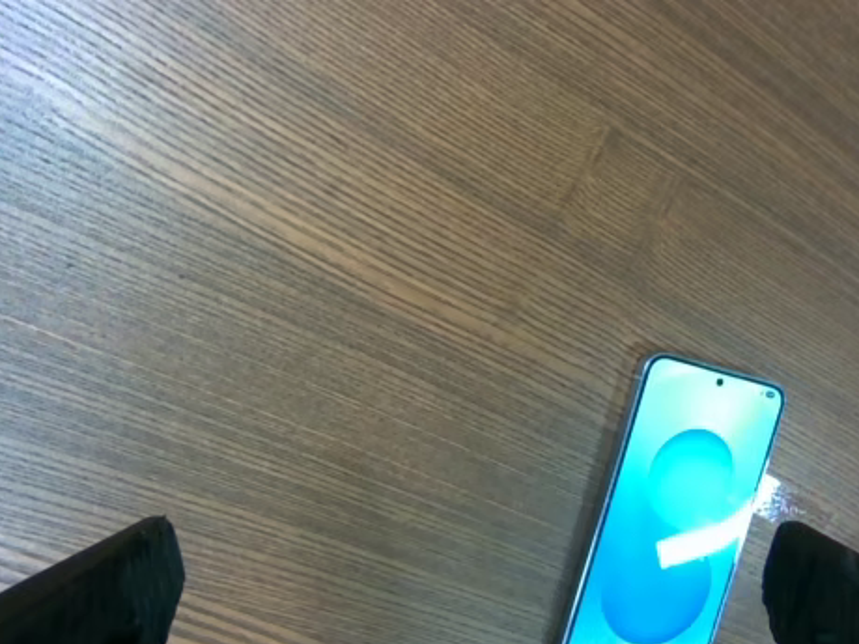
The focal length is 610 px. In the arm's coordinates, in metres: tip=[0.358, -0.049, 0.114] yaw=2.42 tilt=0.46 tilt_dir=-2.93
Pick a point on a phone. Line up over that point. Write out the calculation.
Phone: pixel (675, 519)
Going straight down, the gripper lands at: (379, 397)
Error right in the picture ≈ 0.121 m
Error up in the picture ≈ -0.056 m
Picture right, in the arm's axes = (cos(yaw), sin(yaw)) = (cos(2.42), sin(2.42)) = (-0.751, 0.661)
Picture up, in the arm's axes = (-sin(yaw), cos(yaw)) = (-0.661, -0.751)
Move = error right × picture right + error up × picture up = 0.121 × (-0.751, 0.661) + (-0.056) × (-0.661, -0.751) = (-0.054, 0.122) m
Target = tip + move = (0.358, -0.049) + (-0.054, 0.122) = (0.304, 0.073) m
Length of the move = √((-0.054)² + 0.122²) = 0.133 m
Lined up before the move (within 0.02 m)? 0.133 ≥ 0.02, so no
